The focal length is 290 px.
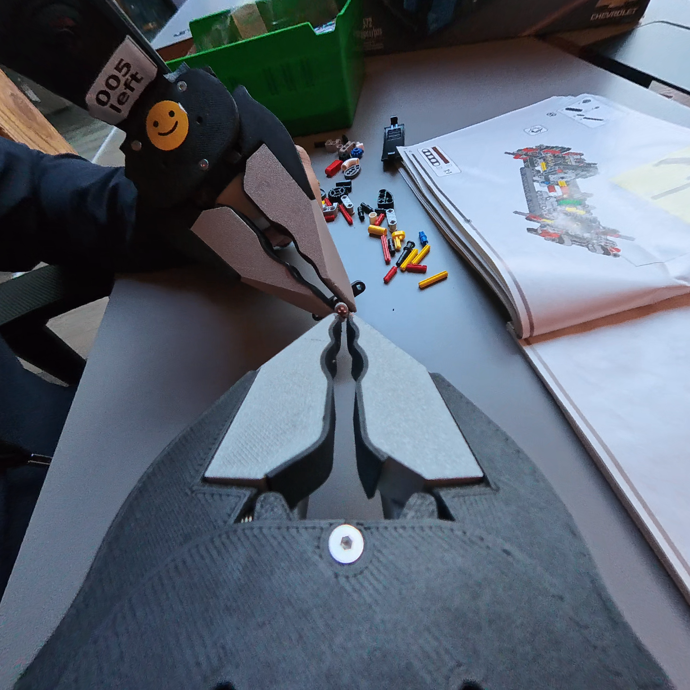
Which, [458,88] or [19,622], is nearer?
[19,622]

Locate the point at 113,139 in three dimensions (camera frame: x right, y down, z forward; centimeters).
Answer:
(-215.8, -191.0, 269.7)

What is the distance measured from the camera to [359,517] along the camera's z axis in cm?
15.1

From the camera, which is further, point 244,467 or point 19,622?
point 19,622

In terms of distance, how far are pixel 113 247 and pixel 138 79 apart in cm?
18.7

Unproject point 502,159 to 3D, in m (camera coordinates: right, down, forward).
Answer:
(0.144, -0.171, 0.265)

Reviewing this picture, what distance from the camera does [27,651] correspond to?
0.490 ft

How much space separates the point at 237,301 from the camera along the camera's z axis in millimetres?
255

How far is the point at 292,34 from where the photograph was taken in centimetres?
29.9

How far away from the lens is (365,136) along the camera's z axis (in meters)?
0.362

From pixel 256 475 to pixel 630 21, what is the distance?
2.160ft

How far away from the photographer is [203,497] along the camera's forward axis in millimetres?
60

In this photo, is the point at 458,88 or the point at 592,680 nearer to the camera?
the point at 592,680

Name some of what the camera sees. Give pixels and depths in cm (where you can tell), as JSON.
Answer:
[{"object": "green bin", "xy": [284, 74], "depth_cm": 33.3}, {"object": "grey table", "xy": [448, 354], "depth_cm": 18.7}, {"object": "black link", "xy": [358, 287]}, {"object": "dark box", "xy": [504, 18], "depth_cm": 40.7}, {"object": "open instruction booklet", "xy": [560, 209], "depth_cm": 21.3}]

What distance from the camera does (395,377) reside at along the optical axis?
3.69 inches

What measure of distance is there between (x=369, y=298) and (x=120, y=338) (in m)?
0.226

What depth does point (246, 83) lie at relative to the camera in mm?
345

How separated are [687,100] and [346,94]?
338 millimetres
